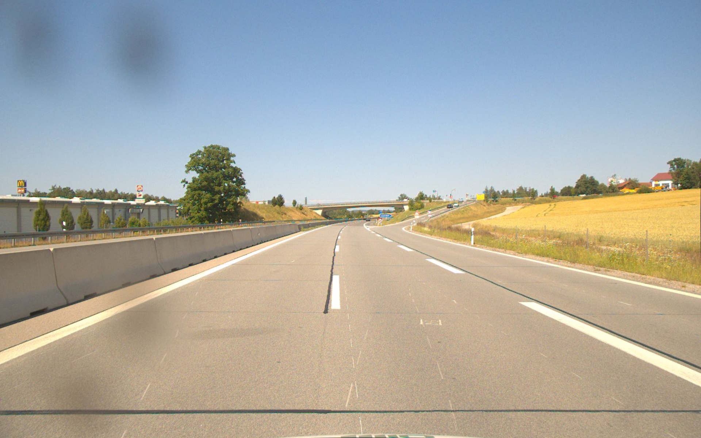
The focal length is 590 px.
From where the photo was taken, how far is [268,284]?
44.5ft

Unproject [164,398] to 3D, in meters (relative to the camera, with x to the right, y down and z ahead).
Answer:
(-1.65, 1.49, 5.05)

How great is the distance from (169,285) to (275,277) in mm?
2876

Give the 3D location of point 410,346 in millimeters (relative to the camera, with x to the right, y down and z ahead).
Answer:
(647, 1503, 7073)

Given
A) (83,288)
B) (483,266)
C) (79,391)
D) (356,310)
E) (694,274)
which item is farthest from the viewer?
(483,266)

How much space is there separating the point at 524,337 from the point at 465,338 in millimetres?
846

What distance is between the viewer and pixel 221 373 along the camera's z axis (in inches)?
228

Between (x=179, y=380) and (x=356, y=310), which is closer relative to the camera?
(x=179, y=380)

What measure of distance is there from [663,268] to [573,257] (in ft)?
19.3

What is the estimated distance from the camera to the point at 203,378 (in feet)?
18.3

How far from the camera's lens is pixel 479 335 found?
7710 millimetres

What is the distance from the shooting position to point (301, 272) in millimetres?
16590

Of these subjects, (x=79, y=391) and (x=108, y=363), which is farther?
(x=108, y=363)

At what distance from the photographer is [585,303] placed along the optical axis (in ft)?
36.2

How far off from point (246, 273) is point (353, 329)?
8.70 meters

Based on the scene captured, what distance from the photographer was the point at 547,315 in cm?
951

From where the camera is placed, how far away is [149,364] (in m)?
6.15

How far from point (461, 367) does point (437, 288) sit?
6989 millimetres

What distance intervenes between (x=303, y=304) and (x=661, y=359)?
577 cm

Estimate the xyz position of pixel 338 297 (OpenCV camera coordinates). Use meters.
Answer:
(-0.34, 1.52, 11.48)

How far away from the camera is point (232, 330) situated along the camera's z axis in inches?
314

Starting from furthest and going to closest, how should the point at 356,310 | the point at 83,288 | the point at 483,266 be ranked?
the point at 483,266 > the point at 83,288 > the point at 356,310

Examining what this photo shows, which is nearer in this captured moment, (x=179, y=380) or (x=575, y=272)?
(x=179, y=380)
